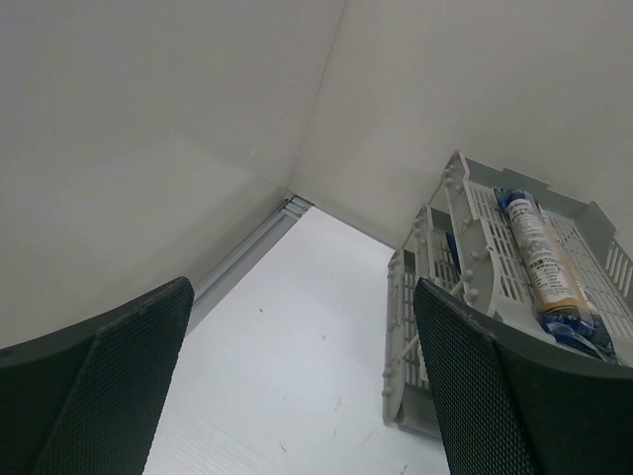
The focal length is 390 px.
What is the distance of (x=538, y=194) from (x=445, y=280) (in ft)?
0.76

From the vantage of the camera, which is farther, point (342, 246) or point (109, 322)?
point (342, 246)

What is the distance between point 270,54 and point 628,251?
53.0 centimetres

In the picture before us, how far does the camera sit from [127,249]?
0.42 m

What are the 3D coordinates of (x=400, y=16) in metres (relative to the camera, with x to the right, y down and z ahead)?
(0.127, -0.343, 0.587)

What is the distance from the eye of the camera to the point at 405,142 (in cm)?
68.7

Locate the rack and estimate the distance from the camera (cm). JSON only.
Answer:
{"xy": [406, 381], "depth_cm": 50.1}

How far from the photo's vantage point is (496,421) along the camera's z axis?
79 mm

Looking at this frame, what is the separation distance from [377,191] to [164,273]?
0.42 meters

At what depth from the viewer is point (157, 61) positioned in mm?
321

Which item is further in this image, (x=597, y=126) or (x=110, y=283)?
(x=597, y=126)

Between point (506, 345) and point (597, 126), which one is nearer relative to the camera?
point (506, 345)

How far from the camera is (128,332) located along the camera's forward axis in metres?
0.10

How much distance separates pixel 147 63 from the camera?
0.31 meters

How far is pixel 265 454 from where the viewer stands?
0.43 metres

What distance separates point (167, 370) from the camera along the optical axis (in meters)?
0.12

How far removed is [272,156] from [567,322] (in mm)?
484

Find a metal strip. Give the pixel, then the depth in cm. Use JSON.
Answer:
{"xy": [247, 252], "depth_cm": 68.2}

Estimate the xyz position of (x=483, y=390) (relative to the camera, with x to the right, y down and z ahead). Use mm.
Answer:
(37, 33, 85)
